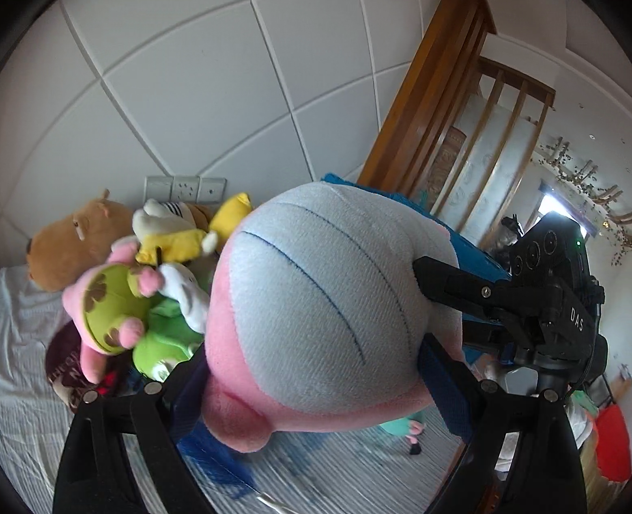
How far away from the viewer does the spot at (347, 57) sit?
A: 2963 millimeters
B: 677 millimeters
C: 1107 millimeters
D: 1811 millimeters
B: 677 millimeters
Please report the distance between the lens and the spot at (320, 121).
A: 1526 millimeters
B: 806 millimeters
B: 806 millimeters
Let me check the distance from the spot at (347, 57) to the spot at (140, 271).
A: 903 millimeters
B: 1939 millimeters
A: 903 millimeters
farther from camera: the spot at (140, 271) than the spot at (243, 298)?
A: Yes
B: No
A: Yes
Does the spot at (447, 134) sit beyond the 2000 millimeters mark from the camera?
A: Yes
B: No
B: No
